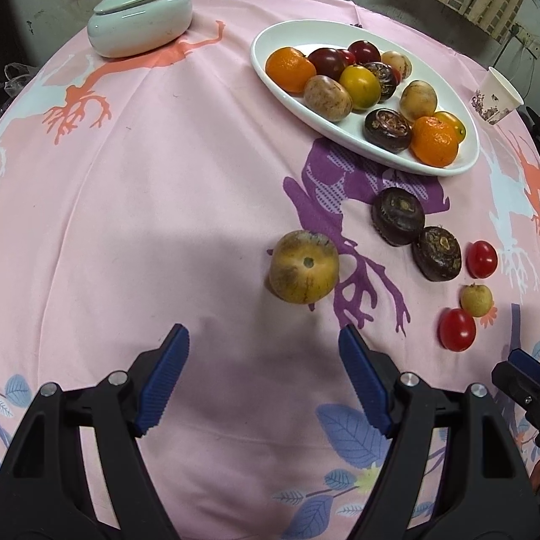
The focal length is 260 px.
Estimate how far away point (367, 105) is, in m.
0.184
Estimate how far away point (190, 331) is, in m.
0.144
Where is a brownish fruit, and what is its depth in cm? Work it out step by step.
Position in the image: (303, 268)
Edge pixels: (298, 303), (311, 232)
Size in the image = √((311 − 298)² + (303 − 232)²) = 72 px
Actual size ≈ 4.0 cm
Distance = focal length × actual size ÷ size in the image = 260 × 4.0 ÷ 72 = 14.4 cm
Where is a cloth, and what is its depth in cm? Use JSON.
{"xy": [128, 200], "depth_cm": 16.1}
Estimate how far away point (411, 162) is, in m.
0.152
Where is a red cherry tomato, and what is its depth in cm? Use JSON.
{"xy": [456, 325], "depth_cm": 14.1}
